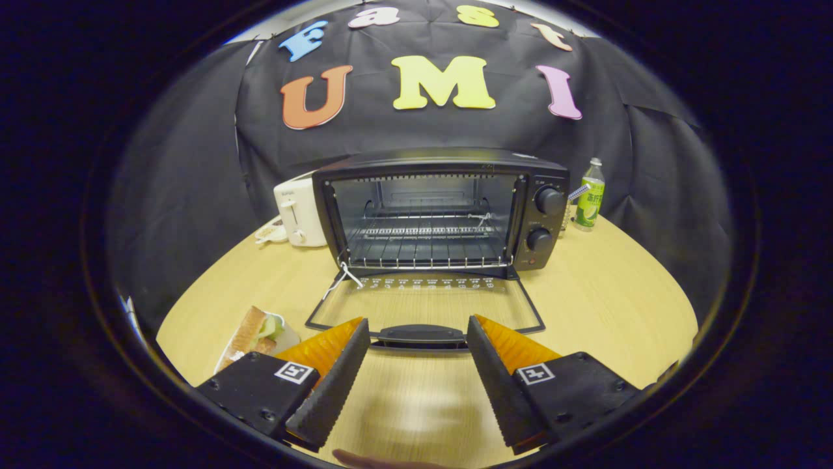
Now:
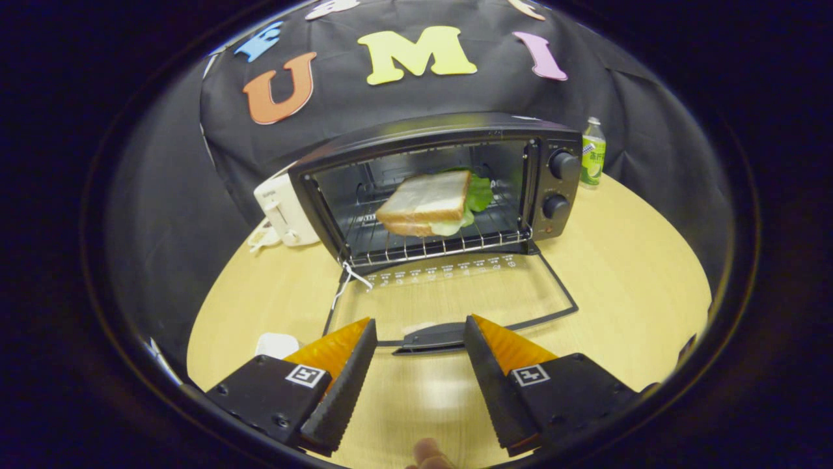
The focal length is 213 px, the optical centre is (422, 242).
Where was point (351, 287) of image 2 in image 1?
[344, 286]
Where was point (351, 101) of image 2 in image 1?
[375, 122]
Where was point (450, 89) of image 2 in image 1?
[467, 123]
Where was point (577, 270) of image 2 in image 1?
[554, 298]
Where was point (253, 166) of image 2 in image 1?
[274, 167]
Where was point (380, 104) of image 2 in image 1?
[401, 129]
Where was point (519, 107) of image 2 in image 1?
[529, 146]
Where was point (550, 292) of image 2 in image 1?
[522, 313]
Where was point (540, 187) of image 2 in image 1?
[525, 220]
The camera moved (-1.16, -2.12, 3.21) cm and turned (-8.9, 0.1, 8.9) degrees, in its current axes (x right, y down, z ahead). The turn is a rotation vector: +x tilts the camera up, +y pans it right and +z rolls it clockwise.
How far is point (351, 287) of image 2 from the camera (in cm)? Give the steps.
In image 1: (344, 286)
Lens distortion: too large to triangulate
Estimated depth ≈ 27.0 cm
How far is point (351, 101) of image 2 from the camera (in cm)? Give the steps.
In image 1: (375, 122)
Lens distortion: too large to triangulate
Estimated depth ≈ 46.9 cm
